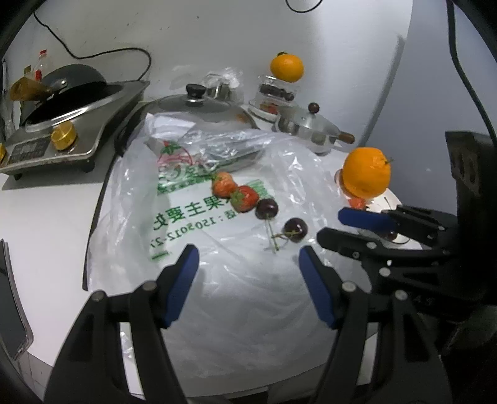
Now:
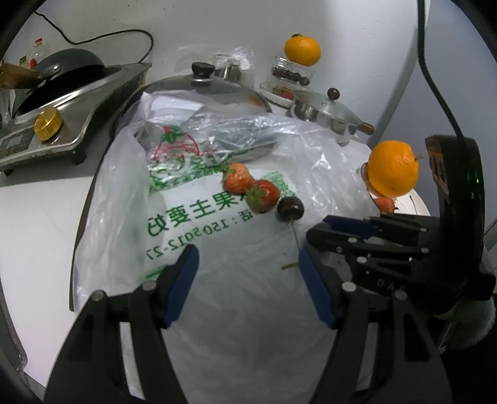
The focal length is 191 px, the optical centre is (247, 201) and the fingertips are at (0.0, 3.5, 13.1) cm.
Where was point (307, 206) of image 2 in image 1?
[283, 206]
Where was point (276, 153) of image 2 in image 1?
[258, 163]
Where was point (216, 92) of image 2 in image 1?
[207, 111]
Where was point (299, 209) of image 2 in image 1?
[274, 209]
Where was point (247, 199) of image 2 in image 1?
[232, 201]
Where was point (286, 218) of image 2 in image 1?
[263, 216]
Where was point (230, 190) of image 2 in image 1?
[218, 194]
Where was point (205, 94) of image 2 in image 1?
[198, 113]
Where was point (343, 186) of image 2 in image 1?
[317, 190]
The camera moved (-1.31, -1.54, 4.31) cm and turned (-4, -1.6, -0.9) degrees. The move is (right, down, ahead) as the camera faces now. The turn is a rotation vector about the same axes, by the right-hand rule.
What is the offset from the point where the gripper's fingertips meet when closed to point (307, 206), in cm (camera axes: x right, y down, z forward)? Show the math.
Same point in image 1: (283, 206)
Lens distortion: too large to triangulate
Depth ≈ 22.0 cm
Right of the camera ≈ 7.1 cm
Down from the camera ≈ 0.6 cm
From the fingertips = (right, down, depth) - fingertips = (7.1, 0.6, 22.0) - (0.0, 3.5, 13.1) = (7.1, -2.9, 8.9) cm
Between the fingers? no
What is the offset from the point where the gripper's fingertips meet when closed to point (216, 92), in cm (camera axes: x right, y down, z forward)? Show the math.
Same point in image 1: (207, 111)
Lens distortion: too large to triangulate
Depth ≈ 26.5 cm
Right of the camera ≈ -5.0 cm
Down from the camera ≈ -17.3 cm
From the fingertips = (right, down, depth) - fingertips = (-5.0, -17.3, 26.5) - (0.0, 3.5, 13.1) = (-5.0, -20.8, 13.4) cm
Between the fingers? no
